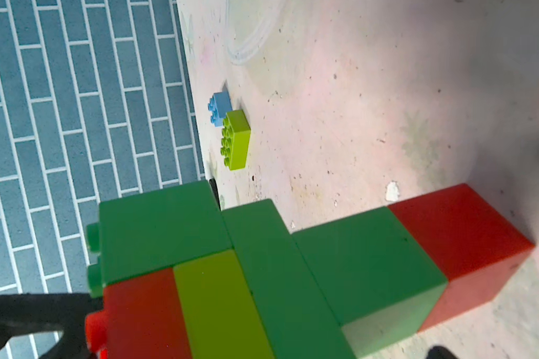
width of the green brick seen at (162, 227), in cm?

Roughly 3.7 cm.

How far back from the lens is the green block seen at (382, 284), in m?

Roughly 0.104 m.

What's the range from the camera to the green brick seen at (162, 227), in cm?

Roughly 10.8 cm.

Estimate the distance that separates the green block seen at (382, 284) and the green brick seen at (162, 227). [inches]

Roughly 2.7 in.

